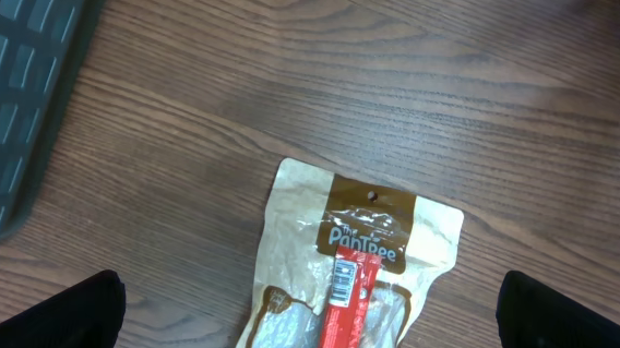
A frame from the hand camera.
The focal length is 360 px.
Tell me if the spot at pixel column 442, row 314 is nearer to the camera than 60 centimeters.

Yes

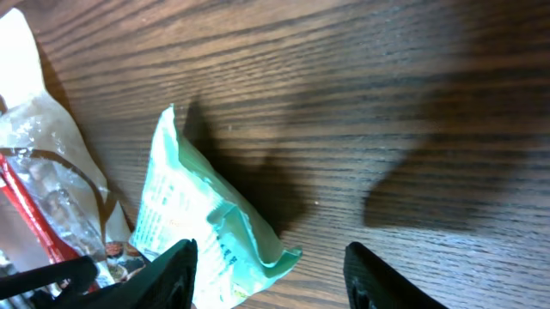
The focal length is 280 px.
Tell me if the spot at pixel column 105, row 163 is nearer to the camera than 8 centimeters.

No

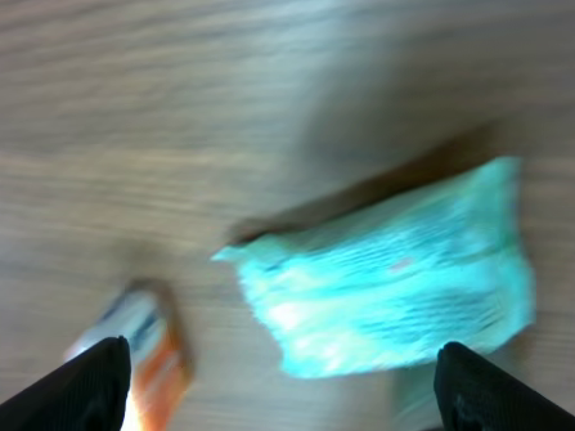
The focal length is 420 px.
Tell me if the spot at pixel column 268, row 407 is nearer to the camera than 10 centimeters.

No

